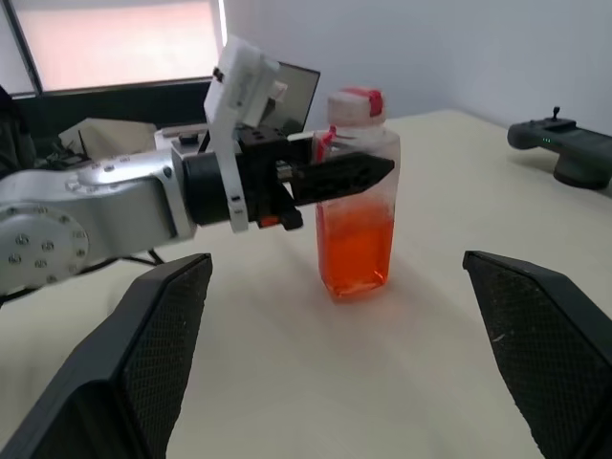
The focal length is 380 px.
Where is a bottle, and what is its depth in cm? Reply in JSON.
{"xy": [354, 224], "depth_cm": 29.0}
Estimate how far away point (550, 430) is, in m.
0.069
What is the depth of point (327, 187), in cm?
25.6
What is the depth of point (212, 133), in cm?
22.7
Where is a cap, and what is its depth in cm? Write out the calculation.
Location: (354, 107)
Edges: (328, 107), (384, 107)
Span in the image = 384 - 328 = 56 px
Physical span ≈ 3.9 cm
Distance from the camera = focal length · physical span / span in the image = 380 · 3.9 / 56 = 26.5 cm
